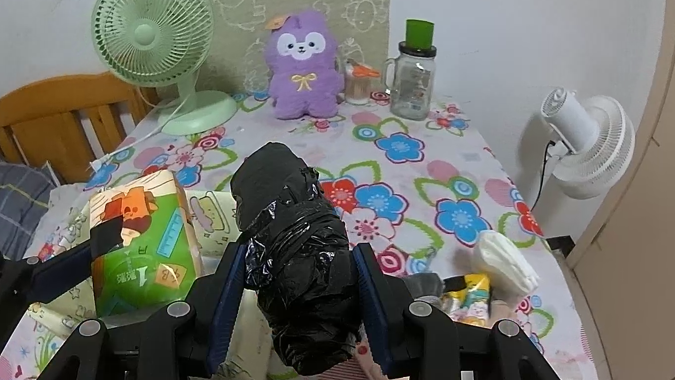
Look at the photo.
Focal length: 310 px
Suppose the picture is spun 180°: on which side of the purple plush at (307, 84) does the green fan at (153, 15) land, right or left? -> right
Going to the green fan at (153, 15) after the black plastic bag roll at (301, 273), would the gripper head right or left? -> left
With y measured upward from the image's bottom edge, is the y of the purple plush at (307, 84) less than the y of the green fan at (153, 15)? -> yes
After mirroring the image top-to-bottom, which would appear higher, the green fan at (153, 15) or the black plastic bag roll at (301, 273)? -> the black plastic bag roll
